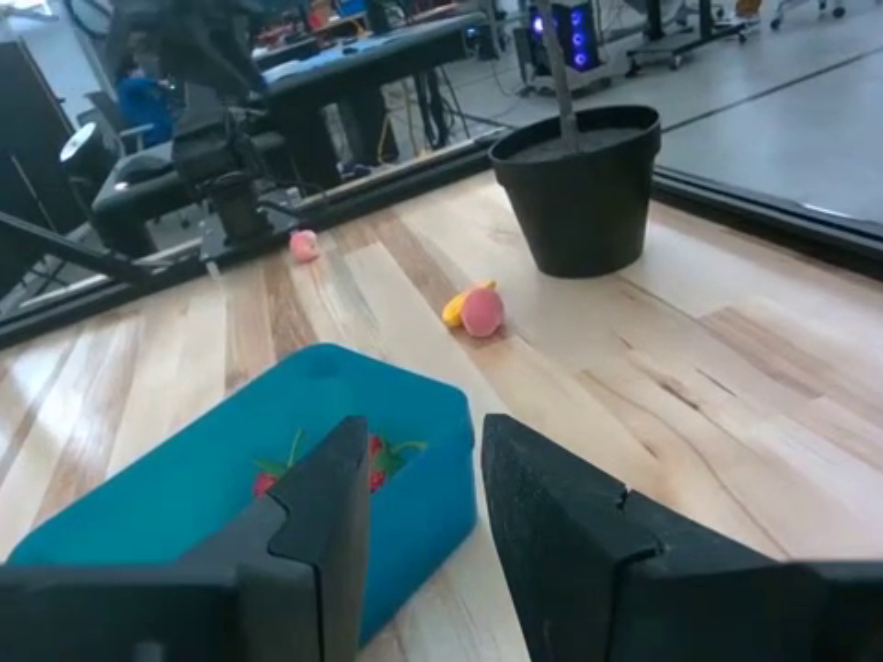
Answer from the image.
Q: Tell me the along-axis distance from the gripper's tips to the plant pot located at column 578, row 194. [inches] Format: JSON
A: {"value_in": 12.6}
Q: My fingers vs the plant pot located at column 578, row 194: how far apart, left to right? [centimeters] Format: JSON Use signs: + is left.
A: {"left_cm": -13.2}
